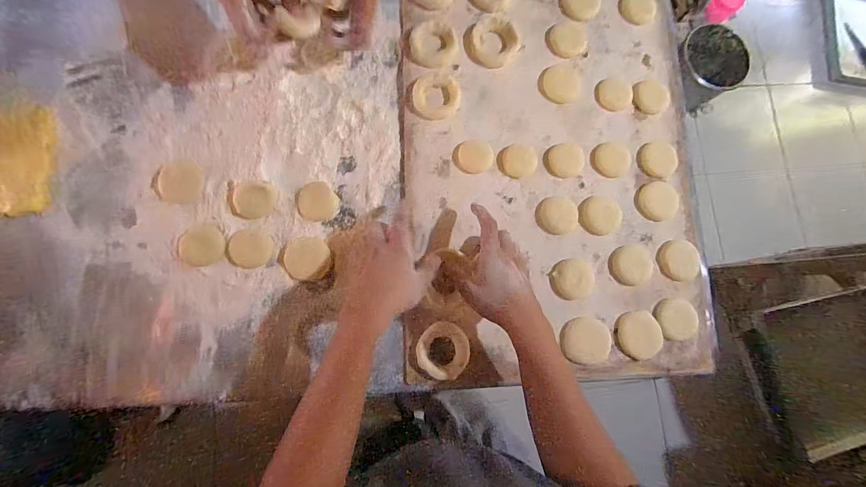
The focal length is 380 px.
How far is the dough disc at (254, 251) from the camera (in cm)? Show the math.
Edges: (226, 249), (275, 249)
True size: about 6.3 cm
Size in the image = 275 - 226 = 49 px
Distance from the camera = focal length * true size / size in the image = 380 * 6.3 / 49 = 48.9 cm
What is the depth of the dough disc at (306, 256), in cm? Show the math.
Edges: (280, 257), (331, 257)
True size: about 6.7 cm
Size in the image = 331 - 280 = 51 px
Distance from the camera = focal length * true size / size in the image = 380 * 6.7 / 51 = 49.9 cm
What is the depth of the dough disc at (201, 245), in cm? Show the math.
Edges: (176, 245), (225, 245)
True size: about 6.2 cm
Size in the image = 225 - 176 = 49 px
Distance from the camera = focal length * true size / size in the image = 380 * 6.2 / 49 = 48.1 cm
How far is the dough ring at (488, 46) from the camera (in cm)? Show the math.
Edges: (463, 43), (520, 43)
True size: about 8.4 cm
Size in the image = 520 - 463 = 57 px
Distance from the camera = focal length * true size / size in the image = 380 * 8.4 / 57 = 56.0 cm
